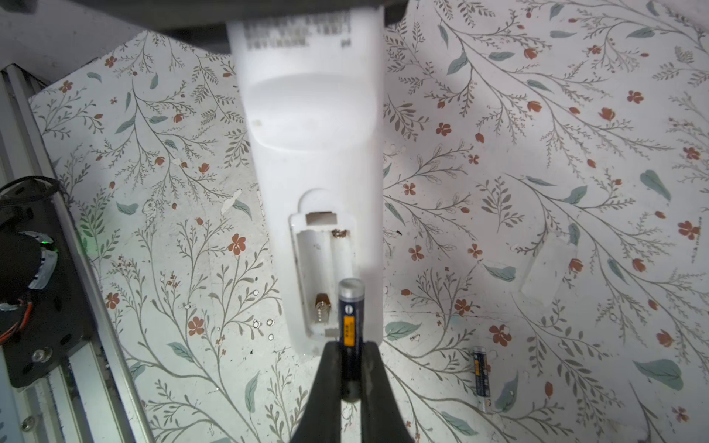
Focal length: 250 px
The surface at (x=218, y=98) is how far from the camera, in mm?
313 millimetres
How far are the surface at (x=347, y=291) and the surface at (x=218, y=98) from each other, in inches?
12.8 inches
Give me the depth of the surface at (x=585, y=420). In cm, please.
19.0 centimetres
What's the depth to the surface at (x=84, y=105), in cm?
32.4 centimetres
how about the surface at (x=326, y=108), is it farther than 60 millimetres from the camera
yes
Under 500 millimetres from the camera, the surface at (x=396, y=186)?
yes
